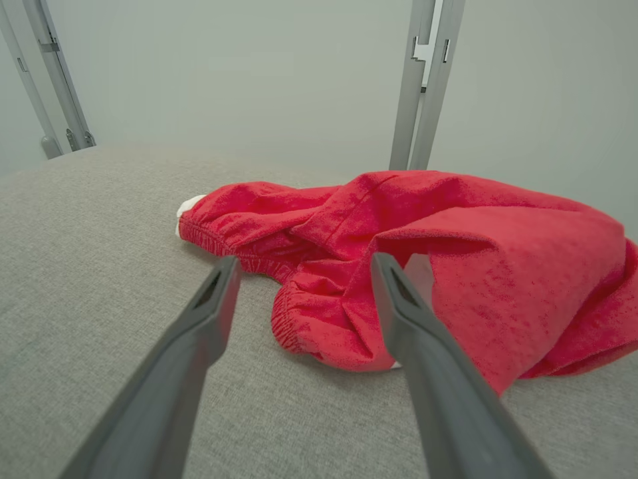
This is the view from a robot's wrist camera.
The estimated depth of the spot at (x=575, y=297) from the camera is 152 mm.
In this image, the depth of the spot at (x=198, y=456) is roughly 152 mm.
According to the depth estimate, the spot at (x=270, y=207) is 247 mm from the camera.
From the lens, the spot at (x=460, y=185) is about 197 mm away.
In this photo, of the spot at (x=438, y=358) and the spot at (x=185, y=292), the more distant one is the spot at (x=185, y=292).
